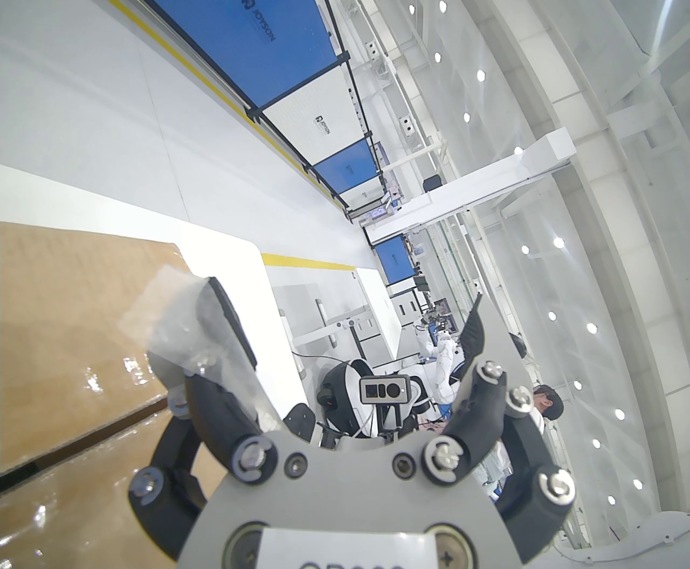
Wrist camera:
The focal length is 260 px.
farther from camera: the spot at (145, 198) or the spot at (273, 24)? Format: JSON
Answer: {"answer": "spot at (273, 24)"}
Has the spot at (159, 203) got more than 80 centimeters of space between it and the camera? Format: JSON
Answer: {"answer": true}
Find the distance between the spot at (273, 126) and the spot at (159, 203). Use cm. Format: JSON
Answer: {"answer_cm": 225.3}
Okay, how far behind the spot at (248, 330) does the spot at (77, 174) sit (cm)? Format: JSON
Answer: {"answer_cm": 33.5}
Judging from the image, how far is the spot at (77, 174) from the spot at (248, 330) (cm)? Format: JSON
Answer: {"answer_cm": 97.1}
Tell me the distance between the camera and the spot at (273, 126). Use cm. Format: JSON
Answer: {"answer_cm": 289.8}
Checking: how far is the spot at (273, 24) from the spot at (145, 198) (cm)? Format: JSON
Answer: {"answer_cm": 181.9}
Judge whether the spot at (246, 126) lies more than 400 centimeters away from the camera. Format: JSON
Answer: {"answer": false}
